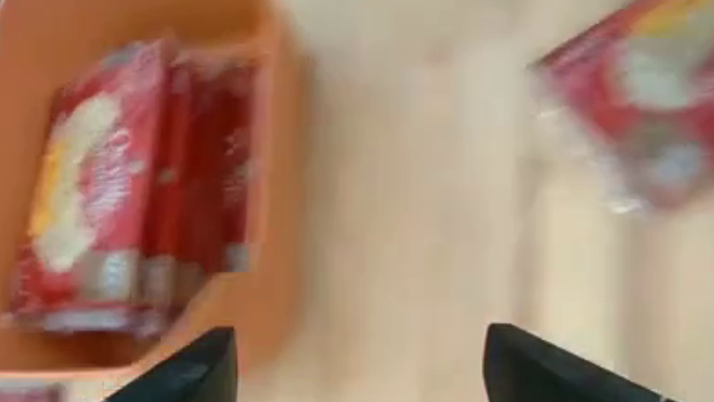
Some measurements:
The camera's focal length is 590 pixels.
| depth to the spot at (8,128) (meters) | 0.363 |
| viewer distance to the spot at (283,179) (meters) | 0.339 |
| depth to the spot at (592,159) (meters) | 0.328 |
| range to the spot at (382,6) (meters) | 0.417 |
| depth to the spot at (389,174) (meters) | 0.369 |
